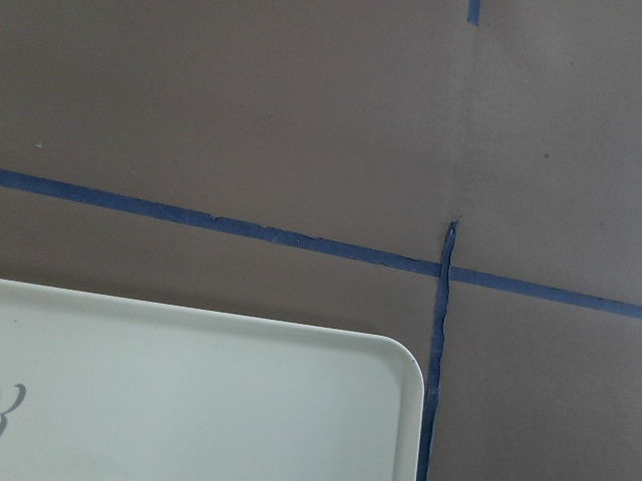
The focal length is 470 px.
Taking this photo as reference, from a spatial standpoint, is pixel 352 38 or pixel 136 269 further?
pixel 352 38

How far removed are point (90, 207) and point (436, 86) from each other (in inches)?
10.26

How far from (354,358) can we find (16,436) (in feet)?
0.65

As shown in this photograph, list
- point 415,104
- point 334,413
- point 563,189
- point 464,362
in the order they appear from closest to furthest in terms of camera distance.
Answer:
point 334,413 < point 464,362 < point 415,104 < point 563,189

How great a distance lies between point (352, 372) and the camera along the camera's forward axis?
11.96 inches

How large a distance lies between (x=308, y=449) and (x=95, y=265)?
0.17 m

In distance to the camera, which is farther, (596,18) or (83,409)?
(596,18)

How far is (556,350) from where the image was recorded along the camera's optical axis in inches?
13.77

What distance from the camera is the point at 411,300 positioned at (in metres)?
0.33

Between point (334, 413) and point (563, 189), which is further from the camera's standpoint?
point (563, 189)

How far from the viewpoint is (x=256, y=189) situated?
31.0cm

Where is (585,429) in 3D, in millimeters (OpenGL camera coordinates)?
(196, -139, -346)

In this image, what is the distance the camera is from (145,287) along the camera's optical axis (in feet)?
0.93

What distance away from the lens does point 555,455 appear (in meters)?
0.34

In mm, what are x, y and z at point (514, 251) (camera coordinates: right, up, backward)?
(146, -6, -354)

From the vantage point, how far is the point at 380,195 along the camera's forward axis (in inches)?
13.09

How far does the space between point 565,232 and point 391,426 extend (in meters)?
0.20

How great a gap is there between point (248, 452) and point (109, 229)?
0.518ft

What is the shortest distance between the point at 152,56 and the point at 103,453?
0.24 meters

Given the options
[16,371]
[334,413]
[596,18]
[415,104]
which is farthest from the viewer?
[596,18]

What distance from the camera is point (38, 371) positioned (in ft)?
0.85

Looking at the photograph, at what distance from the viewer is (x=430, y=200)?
0.34 m

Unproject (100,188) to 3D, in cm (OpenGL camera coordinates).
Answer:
(-13.5, 3.3, -28.5)
